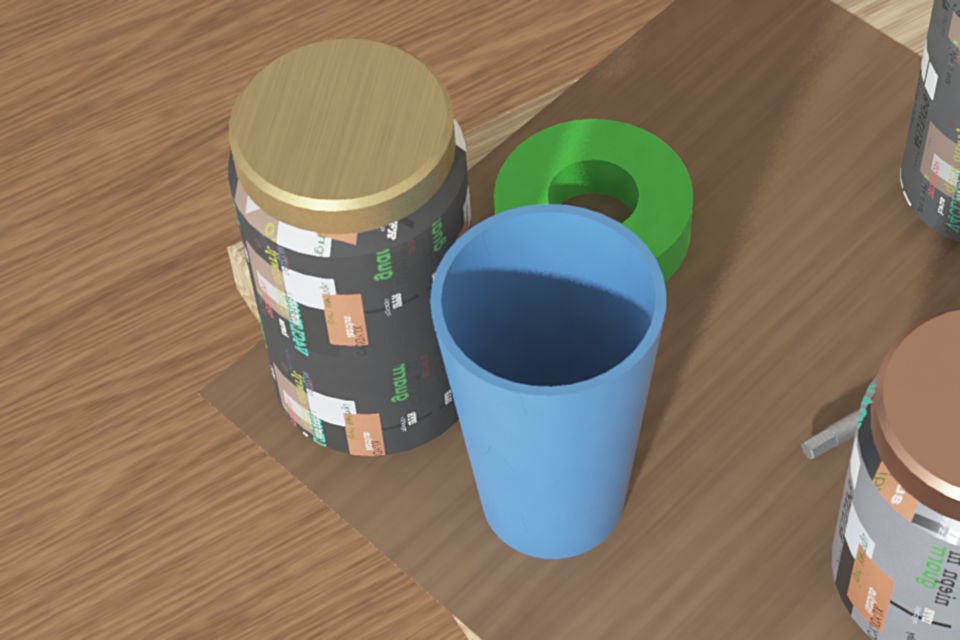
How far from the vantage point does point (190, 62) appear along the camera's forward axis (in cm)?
191.9

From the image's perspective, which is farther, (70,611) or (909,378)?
(70,611)

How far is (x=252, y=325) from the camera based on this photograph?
1.744 metres

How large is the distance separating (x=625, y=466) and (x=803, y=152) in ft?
0.587

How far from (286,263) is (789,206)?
8.64 inches

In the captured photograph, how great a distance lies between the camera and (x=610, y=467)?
619 millimetres

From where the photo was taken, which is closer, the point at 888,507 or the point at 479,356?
the point at 888,507

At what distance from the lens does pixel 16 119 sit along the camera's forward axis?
1888 mm

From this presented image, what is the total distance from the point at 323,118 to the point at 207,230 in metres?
1.225

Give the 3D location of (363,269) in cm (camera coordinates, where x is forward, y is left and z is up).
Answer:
(59.7, 3.4, 1.5)

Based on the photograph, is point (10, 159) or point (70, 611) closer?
point (70, 611)

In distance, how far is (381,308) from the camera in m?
0.615

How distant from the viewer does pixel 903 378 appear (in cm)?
57.6

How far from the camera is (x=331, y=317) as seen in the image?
617mm

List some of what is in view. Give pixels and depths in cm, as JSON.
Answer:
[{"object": "jar", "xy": [351, 237], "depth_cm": 59.1}]

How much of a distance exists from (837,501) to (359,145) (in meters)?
0.203

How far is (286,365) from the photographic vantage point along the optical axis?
656mm

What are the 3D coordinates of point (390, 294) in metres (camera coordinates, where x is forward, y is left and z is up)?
(0.610, 0.026, 0.008)
